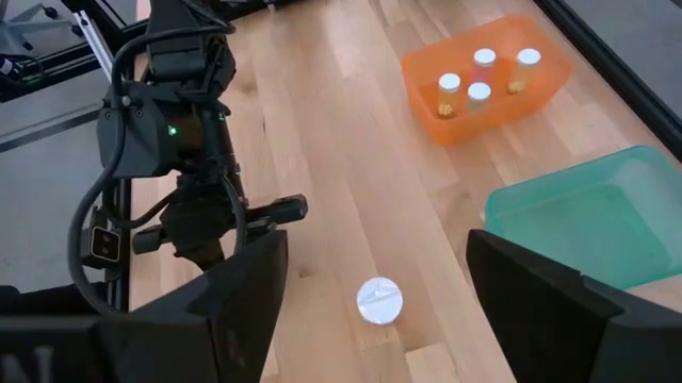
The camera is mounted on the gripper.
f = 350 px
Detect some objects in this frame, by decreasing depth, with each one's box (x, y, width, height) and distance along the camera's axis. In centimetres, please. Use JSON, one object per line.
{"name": "orange plastic bin", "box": [402, 16, 169, 129], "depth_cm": 50.6}
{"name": "white round cap bottle", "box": [474, 48, 23, 19], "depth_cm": 46.1}
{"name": "small bottle with white cap", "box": [472, 48, 25, 34], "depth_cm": 46.0}
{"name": "white round cap bottle", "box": [439, 73, 22, 20], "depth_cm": 45.7}
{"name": "small bottle with white cap", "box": [437, 73, 23, 45], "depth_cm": 45.5}
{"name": "white round cap bottle", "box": [517, 48, 24, 18], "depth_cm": 44.8}
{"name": "small bottle with white cap", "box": [508, 48, 33, 46], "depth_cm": 44.6}
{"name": "small bottle with white cap", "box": [468, 82, 23, 30], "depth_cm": 44.0}
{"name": "green plastic bin", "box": [485, 146, 197, 143], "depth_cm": 39.7}
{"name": "white round cap bottle", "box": [357, 277, 46, 49], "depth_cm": 34.2}

